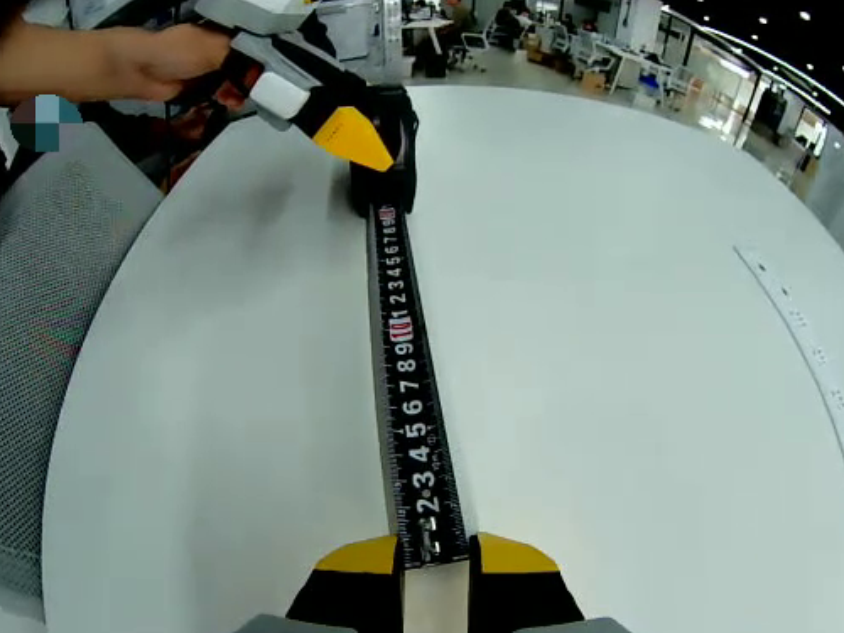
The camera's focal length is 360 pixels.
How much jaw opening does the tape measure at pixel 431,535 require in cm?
Approximately 2.3 centimeters
